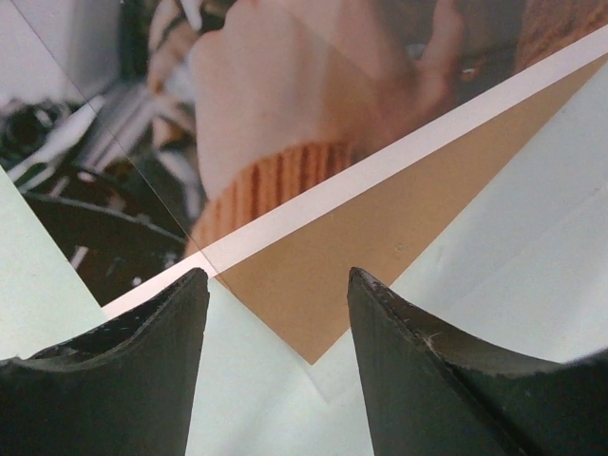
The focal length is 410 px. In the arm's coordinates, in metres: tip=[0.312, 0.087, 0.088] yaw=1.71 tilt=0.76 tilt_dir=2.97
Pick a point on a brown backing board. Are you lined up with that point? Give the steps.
Brown backing board: pixel (377, 232)
Spot straight below the gripper: (240, 240)
Gap right in the image: about 0.082 m
Gap up in the image: about 0.000 m
Image right, in the arm's axes = (cos(yaw), sin(yaw)) = (cos(1.71), sin(1.71)) = (-0.139, 0.990)
Image up, in the arm's axes = (-sin(yaw), cos(yaw)) = (-0.990, -0.139)
Move = gap right * image right + gap up * image up = 0.082 * (-0.139, 0.990) + 0.000 * (-0.990, -0.139) = (-0.011, 0.081) m
New position = tip + move = (0.312, 0.087) + (-0.011, 0.081) = (0.301, 0.168) m
Distance to move = sqrt((-0.011)^2 + 0.081^2) = 0.082 m
Lined up (within 0.02 m)? 0.082 >= 0.02, so no
